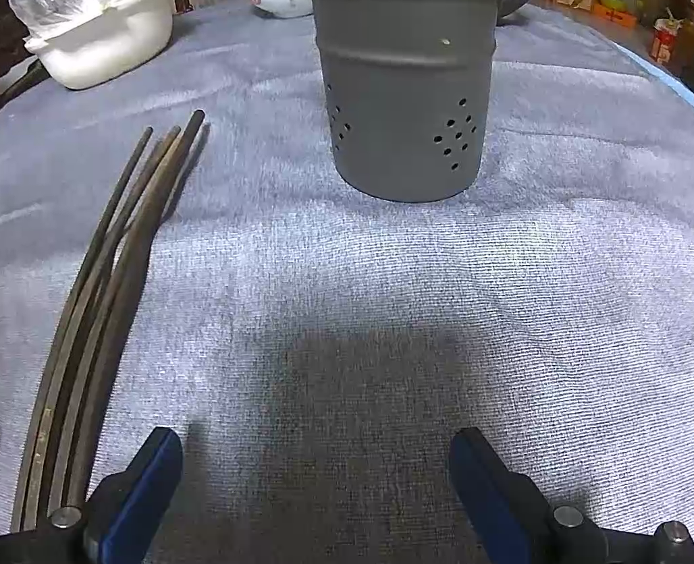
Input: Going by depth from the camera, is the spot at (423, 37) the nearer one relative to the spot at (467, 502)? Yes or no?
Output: no
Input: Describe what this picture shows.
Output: Two dark gripper fingers reach over a greyish-blue cloth-covered surface that holds a bundle of thin dark sticks on the left, a grey container with small holes at the top, and a white container in the upper left.
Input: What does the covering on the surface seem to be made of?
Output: It seems to be made of woven fabric.
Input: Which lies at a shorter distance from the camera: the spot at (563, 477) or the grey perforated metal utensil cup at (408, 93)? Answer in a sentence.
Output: The spot at (563, 477) sits closer.
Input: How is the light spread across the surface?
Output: Uneven, with a soft shadow at the lower center
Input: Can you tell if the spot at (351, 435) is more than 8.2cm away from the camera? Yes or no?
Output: yes
